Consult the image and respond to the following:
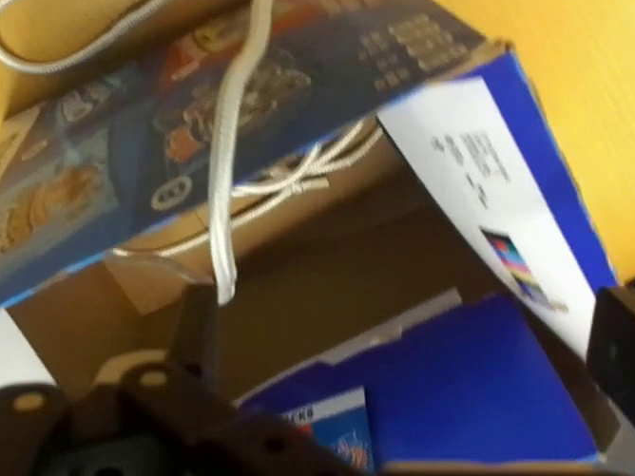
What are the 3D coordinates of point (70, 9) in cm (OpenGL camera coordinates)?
(-14.0, 12.9, -38.4)

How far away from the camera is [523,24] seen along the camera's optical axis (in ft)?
1.339

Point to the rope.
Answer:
[236, 82]

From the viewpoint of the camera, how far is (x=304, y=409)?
32.5 cm

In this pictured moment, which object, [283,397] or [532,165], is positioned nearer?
[532,165]

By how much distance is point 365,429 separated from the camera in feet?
0.980

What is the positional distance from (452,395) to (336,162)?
19.3cm

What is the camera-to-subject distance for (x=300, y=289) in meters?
0.430

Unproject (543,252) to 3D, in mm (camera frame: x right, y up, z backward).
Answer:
(72, -4, -229)

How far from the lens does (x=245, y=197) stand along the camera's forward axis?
1.478 ft

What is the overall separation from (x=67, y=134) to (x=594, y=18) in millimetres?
302

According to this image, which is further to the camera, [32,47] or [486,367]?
[32,47]

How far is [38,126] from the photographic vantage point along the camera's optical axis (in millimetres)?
353

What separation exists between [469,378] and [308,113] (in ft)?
0.468

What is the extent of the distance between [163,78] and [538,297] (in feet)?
0.621

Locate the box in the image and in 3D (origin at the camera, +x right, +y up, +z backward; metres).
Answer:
(92, 153), at (-0.089, 0.034, -0.271)

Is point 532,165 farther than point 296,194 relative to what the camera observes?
No

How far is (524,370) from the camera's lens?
11.04 inches

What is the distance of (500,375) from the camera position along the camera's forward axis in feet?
0.932
